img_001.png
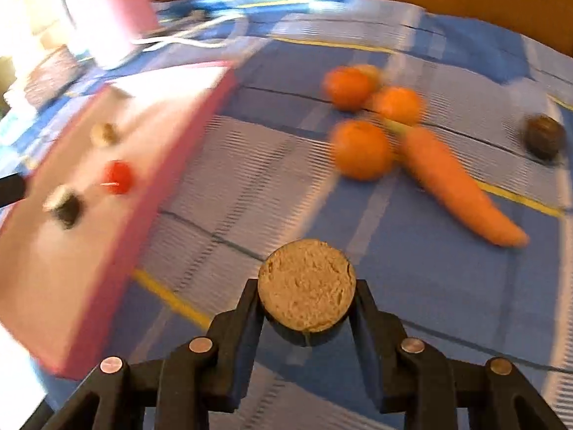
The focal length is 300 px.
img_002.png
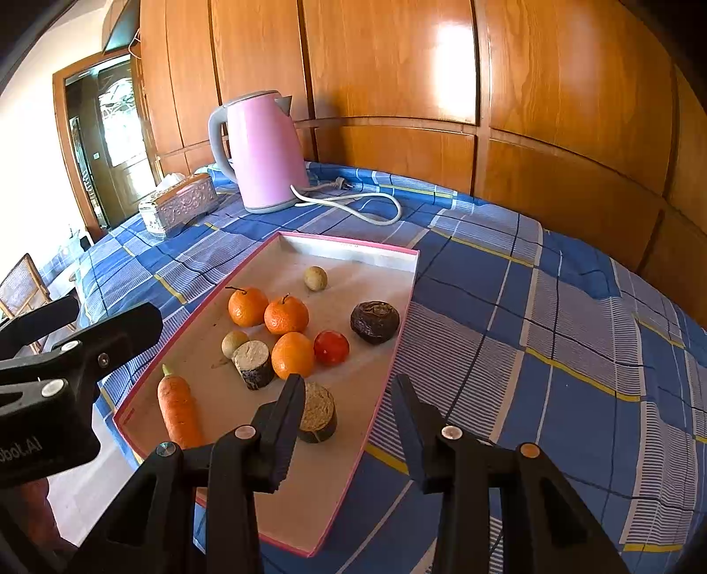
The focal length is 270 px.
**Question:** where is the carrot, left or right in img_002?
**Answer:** left

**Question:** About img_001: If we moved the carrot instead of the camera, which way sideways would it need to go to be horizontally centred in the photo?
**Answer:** left

